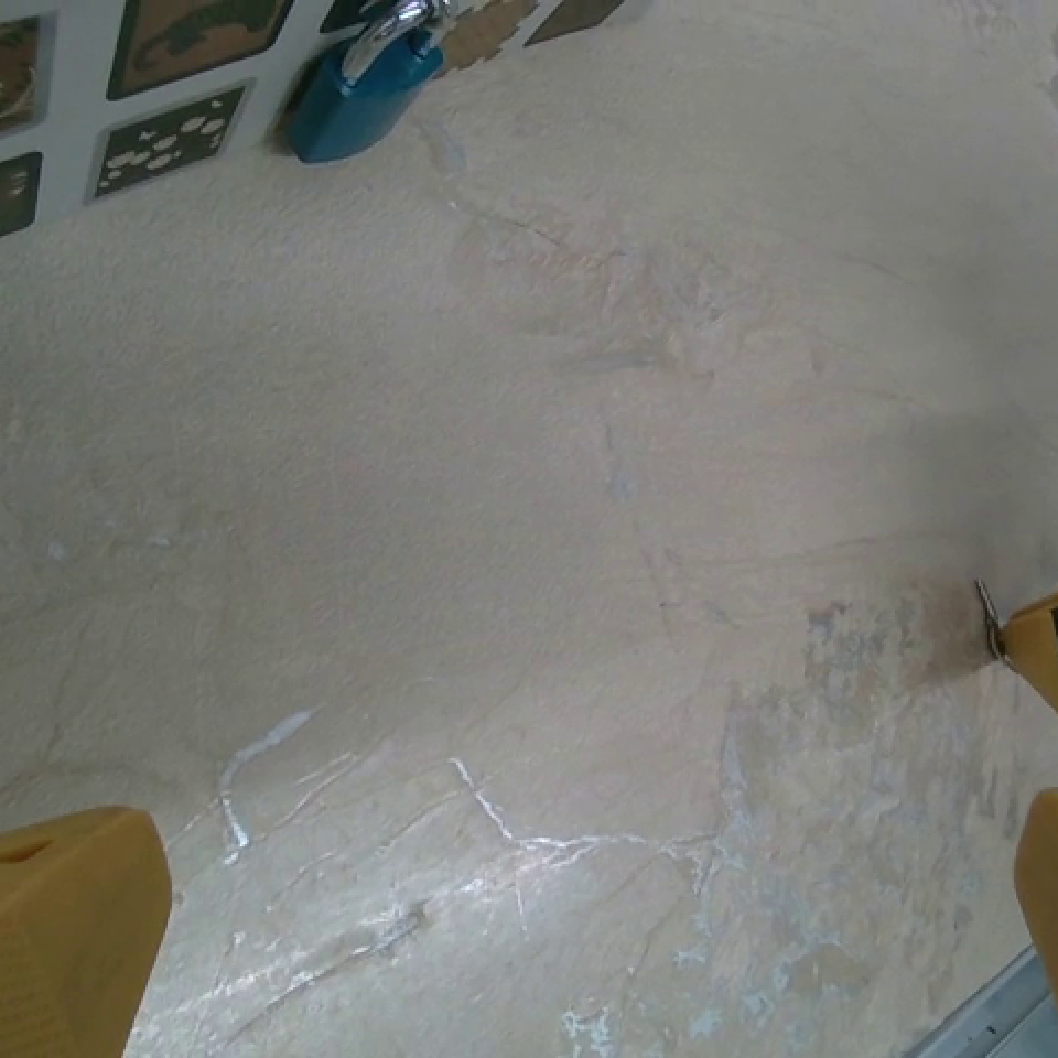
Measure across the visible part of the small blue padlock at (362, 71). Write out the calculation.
Physical size ~ 1.6 cm
Edges: (338, 47), (402, 111)
Apparent size = sqrt((402 - 338)**2 + (111 - 47)**2) = 91 px
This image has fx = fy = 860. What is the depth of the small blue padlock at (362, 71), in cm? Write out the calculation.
Distance from the camera = focal length * physical size / apparent size = 860 * 1.6 / 91 = 15.1 cm
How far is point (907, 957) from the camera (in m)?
0.26
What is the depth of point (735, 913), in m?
0.22
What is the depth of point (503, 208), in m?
0.20
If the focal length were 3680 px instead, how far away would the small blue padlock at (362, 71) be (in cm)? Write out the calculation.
Distance from the camera = focal length * physical size / apparent size = 3680 * 1.6 / 91 = 64.7 cm
